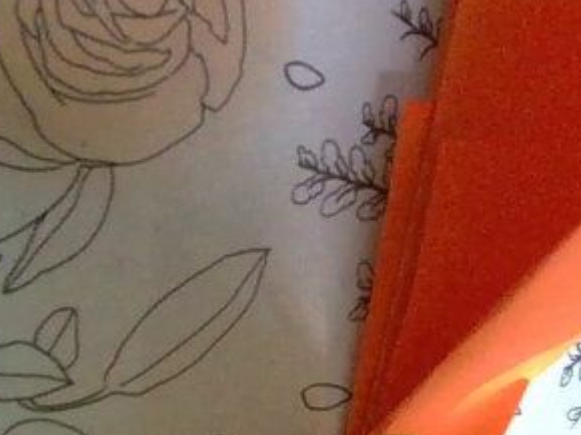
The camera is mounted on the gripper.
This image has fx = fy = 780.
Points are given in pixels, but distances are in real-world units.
- Say how far pixel 235,251 is from pixel 479,63.
- 33 millimeters
- Say how far pixel 197,59 is from pixel 151,43.
- 5 millimeters
- Say how far pixel 179,225 is from pixel 251,65.
- 17 millimeters
